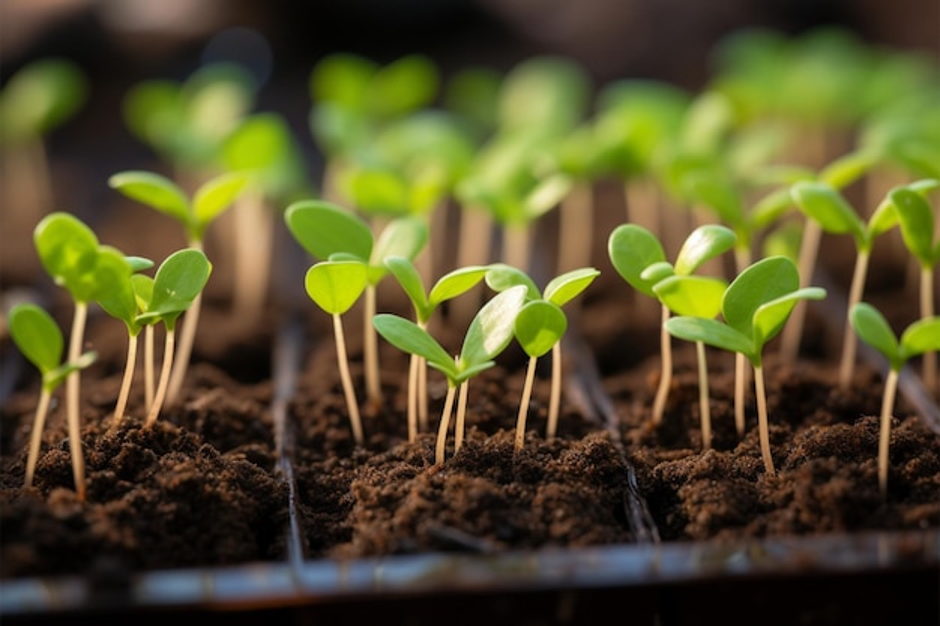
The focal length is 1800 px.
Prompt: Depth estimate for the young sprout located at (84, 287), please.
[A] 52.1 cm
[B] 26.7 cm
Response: B

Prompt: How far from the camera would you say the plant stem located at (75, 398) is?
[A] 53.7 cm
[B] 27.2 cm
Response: B

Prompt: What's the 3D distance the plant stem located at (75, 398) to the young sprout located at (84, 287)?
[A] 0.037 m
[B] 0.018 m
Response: B

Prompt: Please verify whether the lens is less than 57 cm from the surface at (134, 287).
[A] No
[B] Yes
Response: B

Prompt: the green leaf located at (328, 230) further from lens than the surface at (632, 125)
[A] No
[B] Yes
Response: A

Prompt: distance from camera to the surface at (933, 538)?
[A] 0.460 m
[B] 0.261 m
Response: B

